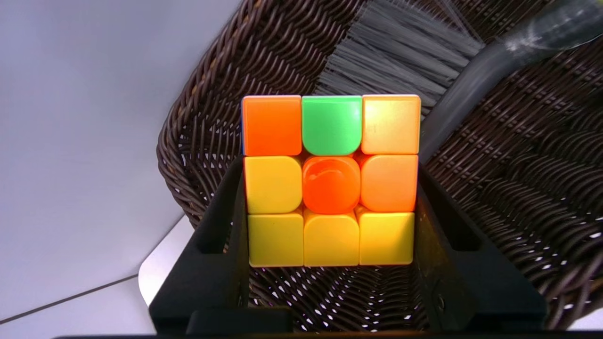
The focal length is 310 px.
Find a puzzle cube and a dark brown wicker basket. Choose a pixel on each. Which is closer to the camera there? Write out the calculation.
Puzzle cube: pixel (275, 229), depth ≈ 10.9 cm
Dark brown wicker basket: pixel (516, 165), depth ≈ 18.3 cm
Depths: 10.9 < 18.3
Answer: puzzle cube
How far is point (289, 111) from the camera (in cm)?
10.2
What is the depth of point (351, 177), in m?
0.106
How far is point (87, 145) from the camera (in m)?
0.177
